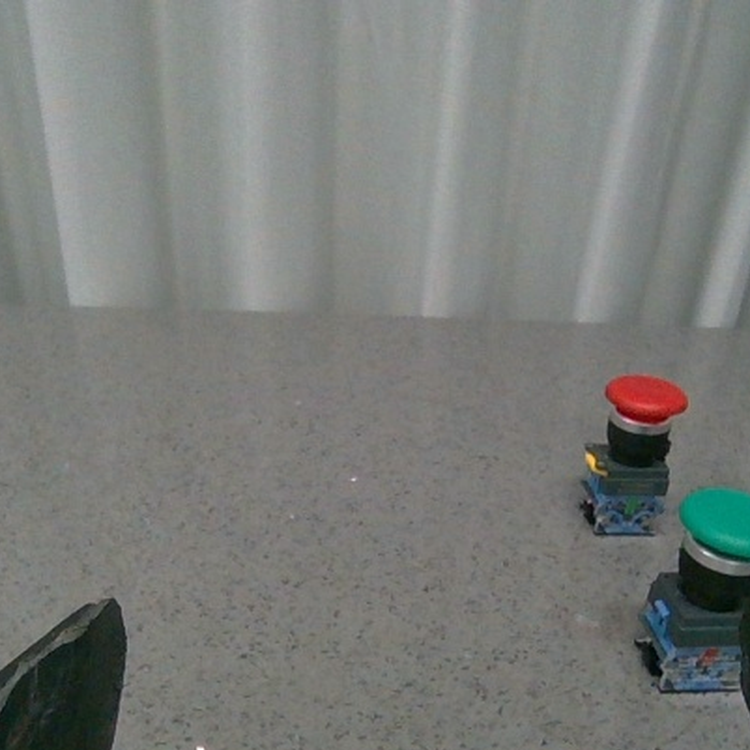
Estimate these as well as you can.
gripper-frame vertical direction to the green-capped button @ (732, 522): down
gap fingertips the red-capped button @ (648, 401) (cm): 29
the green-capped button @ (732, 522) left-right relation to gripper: right
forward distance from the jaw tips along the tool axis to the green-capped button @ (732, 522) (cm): 14
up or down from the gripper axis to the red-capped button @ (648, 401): down
